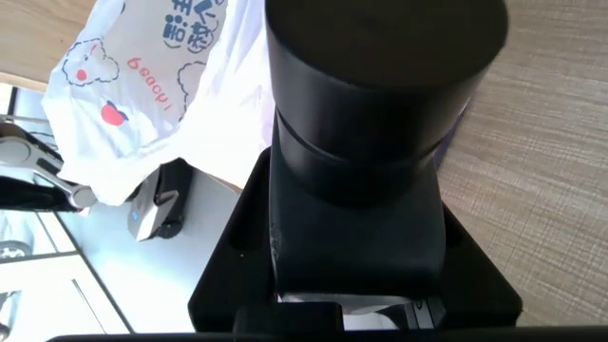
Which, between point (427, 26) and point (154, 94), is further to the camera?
point (154, 94)

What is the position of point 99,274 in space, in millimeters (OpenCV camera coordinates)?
(-1565, 813, 2367)

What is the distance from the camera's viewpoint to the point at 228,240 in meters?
0.083

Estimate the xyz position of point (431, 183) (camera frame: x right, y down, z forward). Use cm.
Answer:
(3.2, 0.4, 7.7)

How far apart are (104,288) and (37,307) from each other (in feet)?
2.448

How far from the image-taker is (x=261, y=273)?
0.252ft

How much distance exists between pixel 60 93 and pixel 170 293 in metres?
1.686

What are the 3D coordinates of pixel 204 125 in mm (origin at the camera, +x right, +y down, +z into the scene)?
(-74, -32, 235)

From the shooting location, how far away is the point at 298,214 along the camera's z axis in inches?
2.85

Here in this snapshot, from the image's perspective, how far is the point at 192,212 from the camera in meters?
1.614

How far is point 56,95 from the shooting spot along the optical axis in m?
0.316

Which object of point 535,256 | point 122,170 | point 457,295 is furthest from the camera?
point 122,170

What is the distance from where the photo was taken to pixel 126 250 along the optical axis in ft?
6.811

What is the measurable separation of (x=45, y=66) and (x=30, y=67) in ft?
0.065

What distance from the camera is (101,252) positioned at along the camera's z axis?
2.349 metres

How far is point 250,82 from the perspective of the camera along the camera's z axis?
0.728 ft

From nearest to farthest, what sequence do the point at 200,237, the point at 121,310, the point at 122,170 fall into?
1. the point at 122,170
2. the point at 200,237
3. the point at 121,310

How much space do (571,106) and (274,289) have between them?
0.778ft

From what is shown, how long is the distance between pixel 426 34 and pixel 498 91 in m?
0.230

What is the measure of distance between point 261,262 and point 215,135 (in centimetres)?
18.5

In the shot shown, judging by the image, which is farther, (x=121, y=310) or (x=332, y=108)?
(x=121, y=310)

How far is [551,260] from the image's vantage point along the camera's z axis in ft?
0.679

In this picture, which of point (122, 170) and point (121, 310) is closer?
point (122, 170)
